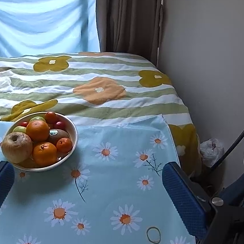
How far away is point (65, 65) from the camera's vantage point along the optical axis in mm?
1110

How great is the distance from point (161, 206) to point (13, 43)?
5.728 ft

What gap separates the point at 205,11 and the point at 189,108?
637 millimetres

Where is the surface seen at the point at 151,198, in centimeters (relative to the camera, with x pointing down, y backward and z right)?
(16.7, -36.3, 7.0)

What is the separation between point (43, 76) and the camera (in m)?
1.006

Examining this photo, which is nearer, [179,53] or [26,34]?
[179,53]

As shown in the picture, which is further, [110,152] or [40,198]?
[110,152]

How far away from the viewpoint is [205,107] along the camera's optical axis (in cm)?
96.0

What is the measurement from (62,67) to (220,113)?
1012 millimetres

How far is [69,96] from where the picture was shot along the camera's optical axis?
0.875 m

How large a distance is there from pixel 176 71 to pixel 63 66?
82.2 cm

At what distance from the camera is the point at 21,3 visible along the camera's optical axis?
43.74 inches

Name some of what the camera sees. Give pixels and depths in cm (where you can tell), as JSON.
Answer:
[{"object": "bowl", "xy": [73, 144], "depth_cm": 40.8}, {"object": "tablecloth", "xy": [109, 182], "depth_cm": 38.1}, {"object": "thin rubber band", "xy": [153, 235]}]

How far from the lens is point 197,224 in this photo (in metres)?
0.075

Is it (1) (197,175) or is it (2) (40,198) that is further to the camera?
(1) (197,175)

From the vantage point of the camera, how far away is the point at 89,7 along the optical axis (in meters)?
1.321

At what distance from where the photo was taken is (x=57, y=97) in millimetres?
874

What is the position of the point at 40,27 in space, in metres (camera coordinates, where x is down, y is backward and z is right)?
(-0.869, -1.321, -0.709)
